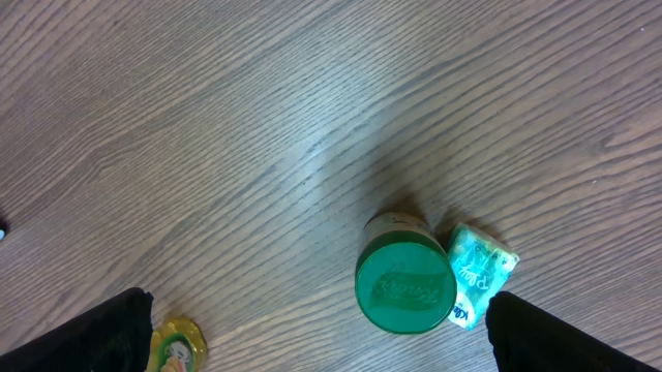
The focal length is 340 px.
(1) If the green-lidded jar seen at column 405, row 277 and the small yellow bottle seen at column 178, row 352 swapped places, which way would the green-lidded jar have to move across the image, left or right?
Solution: left
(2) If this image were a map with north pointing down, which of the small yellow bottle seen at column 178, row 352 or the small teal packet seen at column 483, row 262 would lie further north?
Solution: the small yellow bottle
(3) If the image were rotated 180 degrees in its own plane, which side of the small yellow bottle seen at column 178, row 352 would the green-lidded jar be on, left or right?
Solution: left
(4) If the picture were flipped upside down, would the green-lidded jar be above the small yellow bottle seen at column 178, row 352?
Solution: no
